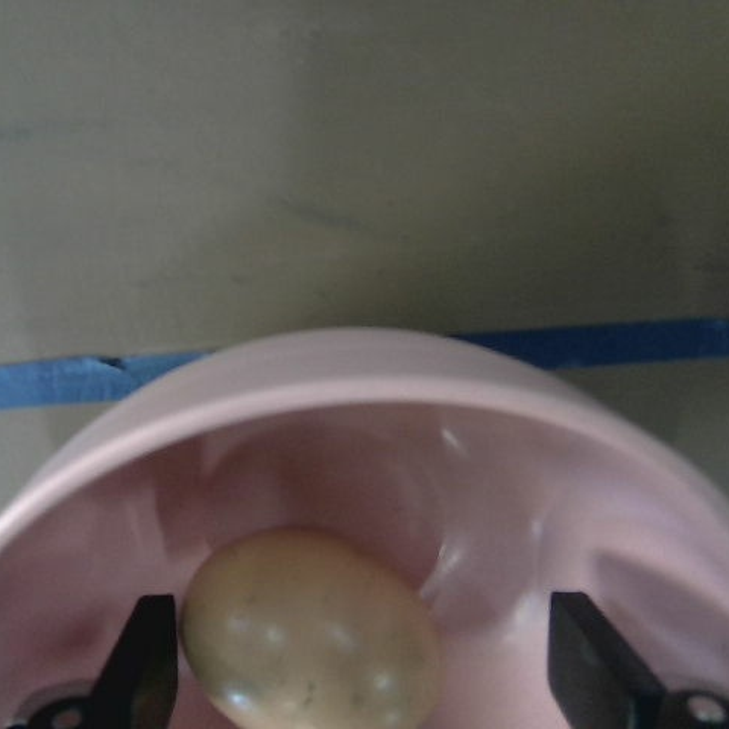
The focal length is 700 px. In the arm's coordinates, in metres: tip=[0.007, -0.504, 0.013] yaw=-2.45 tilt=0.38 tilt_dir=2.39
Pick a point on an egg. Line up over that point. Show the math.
Egg: pixel (306, 637)
Where the gripper would land: (352, 578)
Gap right in the picture ≈ -0.013 m
Gap up in the picture ≈ 0.025 m (as if seen from straight overhead; perspective puts the point's pixel below the landing spot)
Picture right, in the arm's axes = (cos(yaw), sin(yaw)) = (cos(-2.45), sin(-2.45)) = (-0.770, -0.638)
Picture up, in the arm's axes = (-sin(yaw), cos(yaw)) = (0.638, -0.770)
Move = gap right · picture right + gap up · picture up = -0.013 · (-0.770, -0.638) + 0.025 · (0.638, -0.770) = (0.026, -0.011) m
Goal = tip + move = (0.007, -0.504) + (0.026, -0.011) = (0.033, -0.515) m
Distance to move = √(0.026² + (-0.011)²) = 0.028 m
Lined up before the move (within 0.02 m)? 0.028 ≥ 0.02, so no
